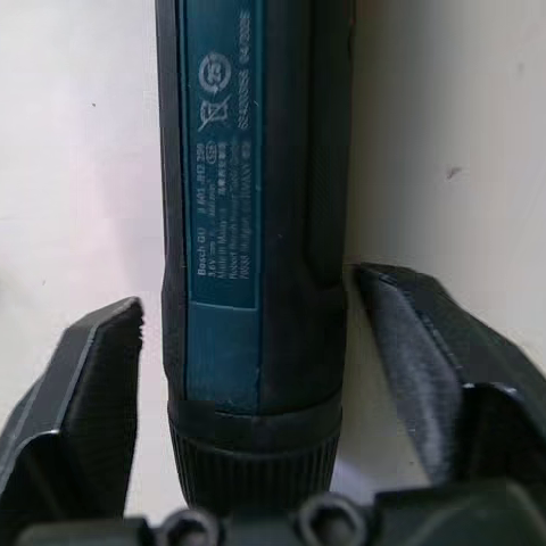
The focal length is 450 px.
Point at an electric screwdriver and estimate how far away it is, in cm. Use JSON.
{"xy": [256, 71], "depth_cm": 7.1}
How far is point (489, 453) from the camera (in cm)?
6.4
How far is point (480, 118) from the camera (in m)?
0.084
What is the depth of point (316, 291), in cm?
8.2
